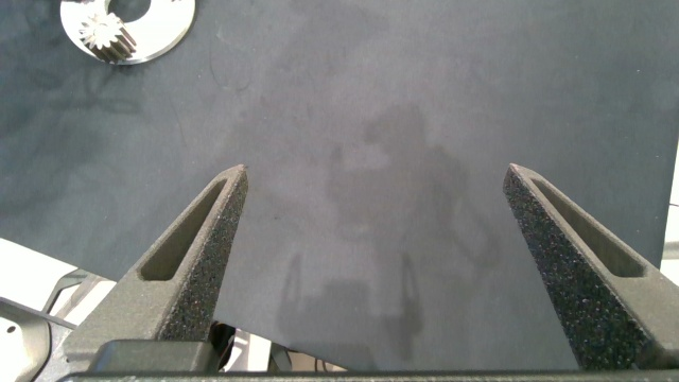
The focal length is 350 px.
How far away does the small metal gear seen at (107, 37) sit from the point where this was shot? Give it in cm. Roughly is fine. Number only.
34

